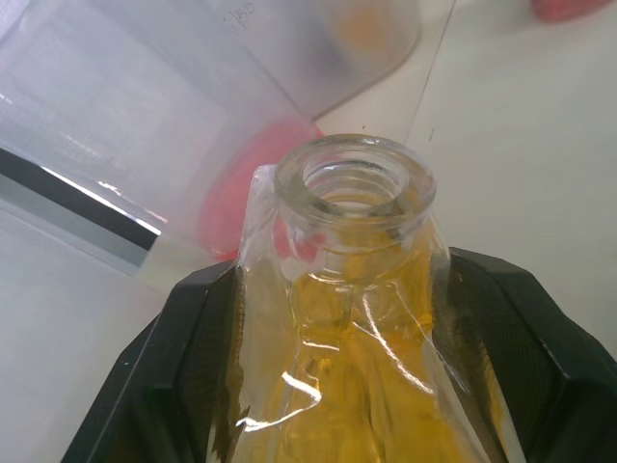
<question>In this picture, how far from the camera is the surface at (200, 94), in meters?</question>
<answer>0.251m.</answer>
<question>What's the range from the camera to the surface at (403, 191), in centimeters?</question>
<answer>9.3cm.</answer>
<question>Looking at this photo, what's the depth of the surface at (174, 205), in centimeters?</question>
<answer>27.1cm.</answer>
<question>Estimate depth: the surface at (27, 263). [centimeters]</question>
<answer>22.8cm.</answer>
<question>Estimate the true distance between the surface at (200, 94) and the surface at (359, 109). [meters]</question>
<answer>0.191m.</answer>
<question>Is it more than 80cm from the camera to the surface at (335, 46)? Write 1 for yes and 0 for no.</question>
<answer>0</answer>
